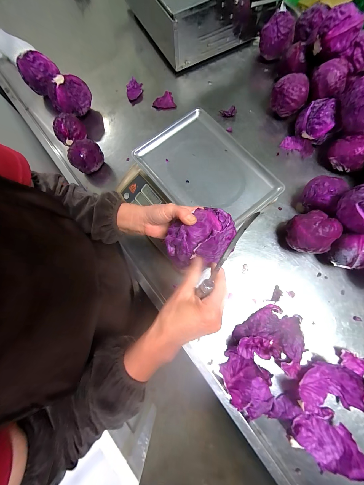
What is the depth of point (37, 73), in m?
0.560
